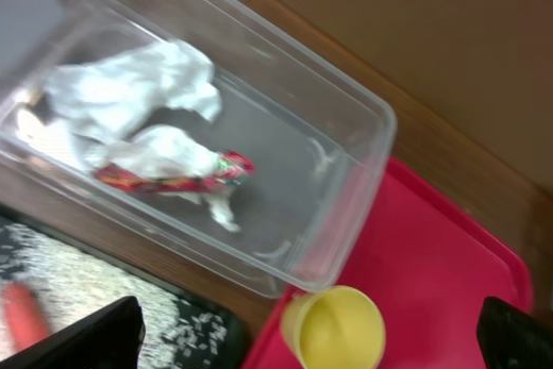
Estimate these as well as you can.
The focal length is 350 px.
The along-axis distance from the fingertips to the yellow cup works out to 166 mm.
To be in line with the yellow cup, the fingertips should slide 19 mm right.
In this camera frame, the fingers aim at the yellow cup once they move down.
